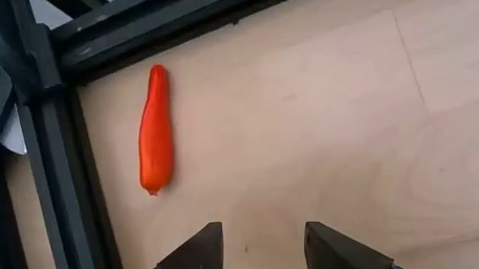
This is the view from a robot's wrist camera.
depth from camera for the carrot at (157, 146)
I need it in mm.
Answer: approx. 147 millimetres
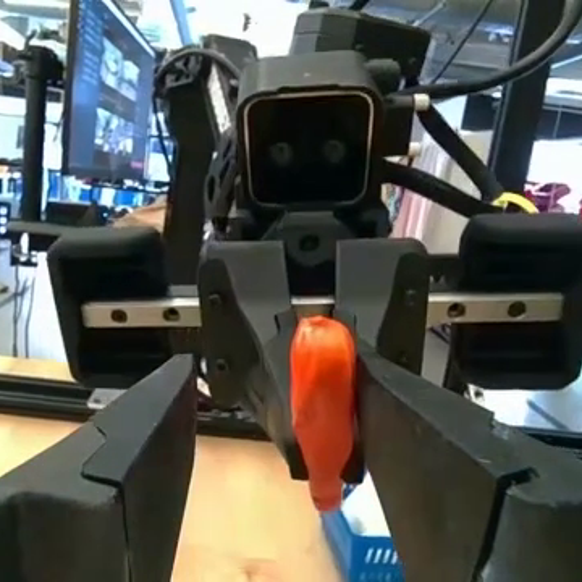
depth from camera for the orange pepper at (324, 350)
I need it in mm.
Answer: approx. 100 millimetres
